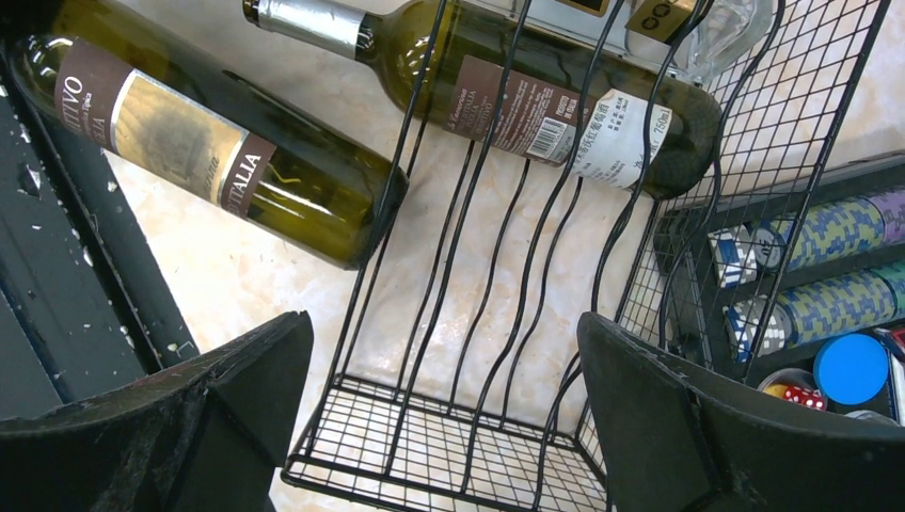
Question: Teleop check — nudging the hand 7 centimeters forward, would it still be short of the bottle located at (111, 75)?
a: Yes
b: No
Answer: a

Question: The rack located at (413, 445) is how far from the camera?
a: 36.4 centimeters
b: 21.3 centimeters
Answer: a

Question: which way to nudge the arm for the bottle located at (111, 75), left or right
a: right
b: left
Answer: b

Question: Quick one: is the rack located at (413, 445) leftward of the tool tip?
a: Yes
b: No
Answer: a

Question: In the direction the gripper is pointing, how far off is the brown label located at (536, 127)?
a: 30.6 centimeters
b: 7.4 centimeters
c: 15.1 centimeters
d: 3.7 centimeters
Answer: c

Question: gripper has to go left to reach the brown label located at (536, 127)?
a: No
b: Yes
Answer: a

